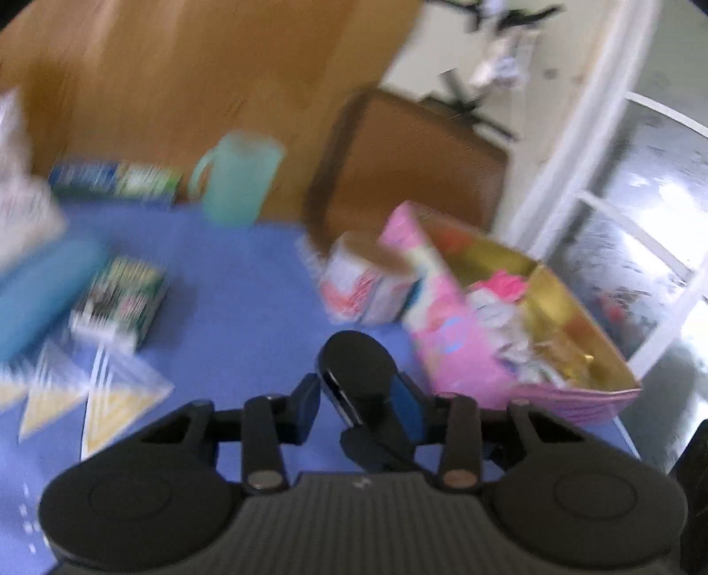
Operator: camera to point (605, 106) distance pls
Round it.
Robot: about 19 inches
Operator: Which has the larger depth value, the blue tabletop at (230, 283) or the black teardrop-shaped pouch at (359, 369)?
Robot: the blue tabletop
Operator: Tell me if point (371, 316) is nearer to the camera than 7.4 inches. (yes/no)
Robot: no
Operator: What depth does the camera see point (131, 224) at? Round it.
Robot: about 12 inches
